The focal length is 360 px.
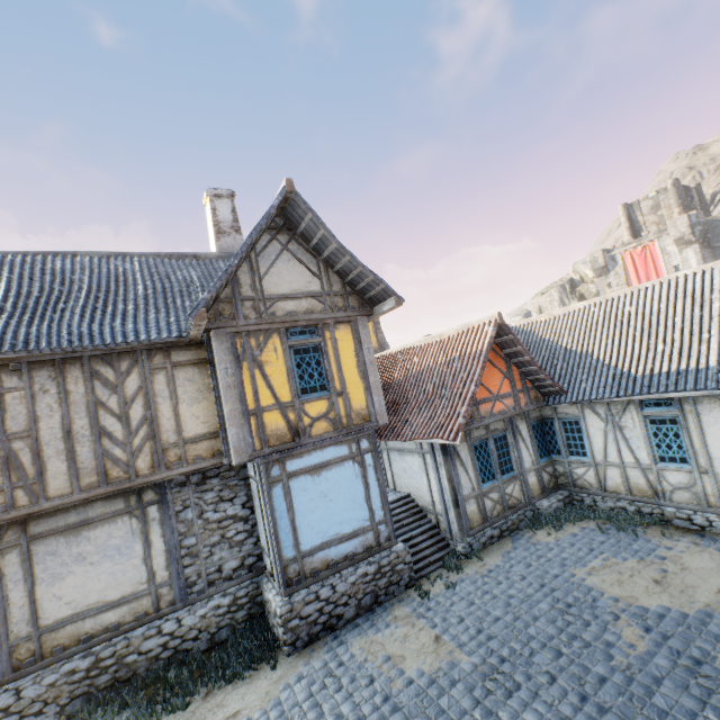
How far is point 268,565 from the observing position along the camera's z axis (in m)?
8.73

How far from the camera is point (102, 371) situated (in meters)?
7.68

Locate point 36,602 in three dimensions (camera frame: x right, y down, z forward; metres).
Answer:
(-6.34, 4.75, 7.05)

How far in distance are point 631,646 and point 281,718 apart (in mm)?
5908

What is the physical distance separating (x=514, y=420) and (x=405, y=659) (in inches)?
293

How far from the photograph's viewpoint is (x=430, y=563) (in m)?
9.59

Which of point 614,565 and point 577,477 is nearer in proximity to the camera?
point 614,565

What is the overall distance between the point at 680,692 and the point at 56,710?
1054cm

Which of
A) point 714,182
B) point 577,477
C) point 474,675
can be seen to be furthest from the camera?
point 714,182

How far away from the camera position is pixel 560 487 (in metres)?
12.0

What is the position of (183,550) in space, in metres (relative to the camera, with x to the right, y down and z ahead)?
(-4.08, 4.42, 8.34)

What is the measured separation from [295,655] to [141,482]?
15.7 ft

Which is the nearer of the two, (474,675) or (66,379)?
(474,675)

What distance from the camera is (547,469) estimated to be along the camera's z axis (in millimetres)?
12000

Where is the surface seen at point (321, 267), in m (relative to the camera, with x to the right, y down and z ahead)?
(-1.03, -2.46, 9.53)

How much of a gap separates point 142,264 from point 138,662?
9.34 meters

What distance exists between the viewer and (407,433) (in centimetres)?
1074

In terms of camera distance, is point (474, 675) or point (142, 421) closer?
point (474, 675)

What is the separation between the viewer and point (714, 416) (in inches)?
333

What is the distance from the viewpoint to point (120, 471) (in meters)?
7.55

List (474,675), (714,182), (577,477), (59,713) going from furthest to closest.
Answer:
1. (714,182)
2. (577,477)
3. (59,713)
4. (474,675)

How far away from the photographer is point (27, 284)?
27.1 ft

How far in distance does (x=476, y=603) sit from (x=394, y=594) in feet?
6.31
